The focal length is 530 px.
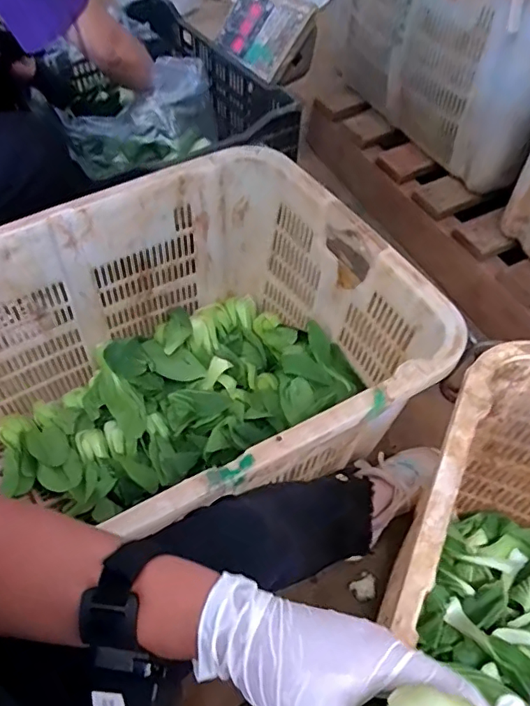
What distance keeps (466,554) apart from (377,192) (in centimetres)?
83.9

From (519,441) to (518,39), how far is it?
663 millimetres

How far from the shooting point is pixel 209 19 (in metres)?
1.870

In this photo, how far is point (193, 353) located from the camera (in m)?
0.921

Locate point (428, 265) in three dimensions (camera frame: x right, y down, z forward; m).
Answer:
(0.331, -0.168, 1.187)

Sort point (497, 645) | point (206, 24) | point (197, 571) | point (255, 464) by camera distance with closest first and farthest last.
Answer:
point (197, 571), point (255, 464), point (497, 645), point (206, 24)

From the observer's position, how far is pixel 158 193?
81.3 centimetres

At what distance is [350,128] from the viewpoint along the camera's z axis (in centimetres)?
133.8

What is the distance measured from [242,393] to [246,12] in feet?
2.508

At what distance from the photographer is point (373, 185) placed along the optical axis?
1316mm

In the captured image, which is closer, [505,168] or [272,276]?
[272,276]

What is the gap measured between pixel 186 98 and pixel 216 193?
1.228 feet

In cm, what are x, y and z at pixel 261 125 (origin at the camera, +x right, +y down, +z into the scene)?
(-1.3, -37.3, 98.2)

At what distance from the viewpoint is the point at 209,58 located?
116.1 cm

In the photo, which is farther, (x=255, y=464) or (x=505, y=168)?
(x=505, y=168)

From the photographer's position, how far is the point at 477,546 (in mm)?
792

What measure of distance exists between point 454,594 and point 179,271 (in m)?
0.663

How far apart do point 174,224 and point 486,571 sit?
2.299 ft

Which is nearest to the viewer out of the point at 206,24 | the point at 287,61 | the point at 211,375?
the point at 211,375

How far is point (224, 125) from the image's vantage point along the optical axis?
1.171 m

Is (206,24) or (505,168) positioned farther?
(206,24)

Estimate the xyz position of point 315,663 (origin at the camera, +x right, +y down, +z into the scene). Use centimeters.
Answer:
(2.5, 14.8, 23.5)

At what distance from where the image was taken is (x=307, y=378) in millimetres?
848
